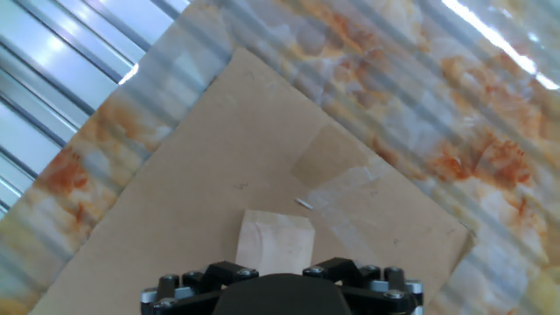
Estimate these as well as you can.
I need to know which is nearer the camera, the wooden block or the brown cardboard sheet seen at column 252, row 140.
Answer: The wooden block.
